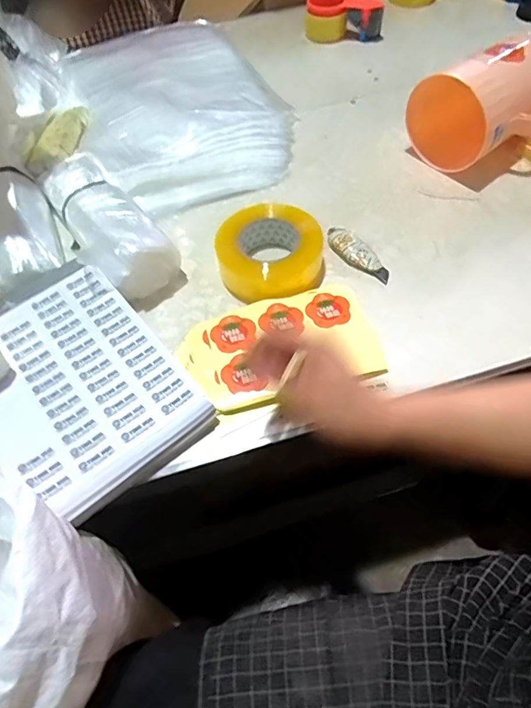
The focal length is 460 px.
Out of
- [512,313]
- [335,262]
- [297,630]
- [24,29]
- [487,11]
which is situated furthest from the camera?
[487,11]

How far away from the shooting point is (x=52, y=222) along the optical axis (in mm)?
684

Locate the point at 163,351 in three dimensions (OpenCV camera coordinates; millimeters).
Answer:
(-115, -2, 527)

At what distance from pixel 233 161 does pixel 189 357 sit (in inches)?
14.02

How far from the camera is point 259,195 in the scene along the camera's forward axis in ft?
2.36

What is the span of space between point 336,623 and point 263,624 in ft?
0.23

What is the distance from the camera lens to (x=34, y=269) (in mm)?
617

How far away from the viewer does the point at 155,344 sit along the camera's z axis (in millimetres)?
532

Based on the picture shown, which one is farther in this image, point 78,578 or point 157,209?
point 157,209

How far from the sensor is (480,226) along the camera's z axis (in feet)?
2.11

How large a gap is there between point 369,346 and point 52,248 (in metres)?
0.45

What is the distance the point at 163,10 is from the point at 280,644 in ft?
4.66

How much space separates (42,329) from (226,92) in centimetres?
54.8

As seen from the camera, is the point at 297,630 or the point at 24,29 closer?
the point at 297,630

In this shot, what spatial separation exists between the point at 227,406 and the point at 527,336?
368 mm

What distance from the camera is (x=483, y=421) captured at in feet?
1.22

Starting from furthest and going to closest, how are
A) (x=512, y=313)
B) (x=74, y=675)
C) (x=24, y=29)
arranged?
(x=24, y=29)
(x=512, y=313)
(x=74, y=675)

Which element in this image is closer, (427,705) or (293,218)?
(427,705)

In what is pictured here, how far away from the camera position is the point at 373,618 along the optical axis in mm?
444

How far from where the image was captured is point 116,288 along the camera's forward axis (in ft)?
1.92

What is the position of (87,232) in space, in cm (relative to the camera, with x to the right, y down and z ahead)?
(-23.1, -15.8, 60.2)

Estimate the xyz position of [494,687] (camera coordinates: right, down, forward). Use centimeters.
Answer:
(17.2, 25.1, 34.9)

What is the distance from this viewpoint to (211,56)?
904mm
